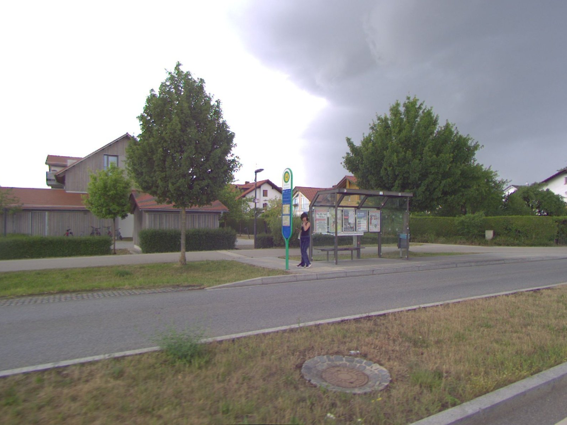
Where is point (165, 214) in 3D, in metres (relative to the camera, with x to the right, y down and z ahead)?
(-6.47, 0.12, 18.81)

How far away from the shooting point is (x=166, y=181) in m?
10.9

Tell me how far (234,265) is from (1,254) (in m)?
10.1

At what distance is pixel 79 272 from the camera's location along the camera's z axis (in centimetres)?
1073

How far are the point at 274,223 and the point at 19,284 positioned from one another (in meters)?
12.9

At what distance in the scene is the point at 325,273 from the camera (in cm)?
982

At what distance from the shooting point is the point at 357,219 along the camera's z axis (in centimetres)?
1454

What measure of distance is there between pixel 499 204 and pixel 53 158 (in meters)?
47.5

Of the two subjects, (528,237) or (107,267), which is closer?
(107,267)

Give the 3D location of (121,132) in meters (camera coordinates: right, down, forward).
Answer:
(-15.89, -7.53, 33.47)

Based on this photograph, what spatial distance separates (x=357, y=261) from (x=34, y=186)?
3150 centimetres

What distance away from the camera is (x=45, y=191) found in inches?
1189

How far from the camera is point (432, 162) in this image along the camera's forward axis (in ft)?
48.3

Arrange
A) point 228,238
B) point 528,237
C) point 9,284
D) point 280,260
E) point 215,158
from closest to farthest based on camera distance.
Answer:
point 9,284 → point 215,158 → point 280,260 → point 228,238 → point 528,237

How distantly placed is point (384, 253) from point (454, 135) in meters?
5.77

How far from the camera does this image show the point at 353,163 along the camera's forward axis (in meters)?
16.8

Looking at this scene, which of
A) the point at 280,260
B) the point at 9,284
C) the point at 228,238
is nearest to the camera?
the point at 9,284

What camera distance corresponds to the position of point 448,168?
15022 mm

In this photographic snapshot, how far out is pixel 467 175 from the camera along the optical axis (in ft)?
50.2

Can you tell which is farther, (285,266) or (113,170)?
(113,170)

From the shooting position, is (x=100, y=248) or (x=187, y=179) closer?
(x=187, y=179)

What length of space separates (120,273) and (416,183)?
12512 millimetres

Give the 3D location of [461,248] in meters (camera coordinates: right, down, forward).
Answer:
(9.54, 1.85, 19.29)
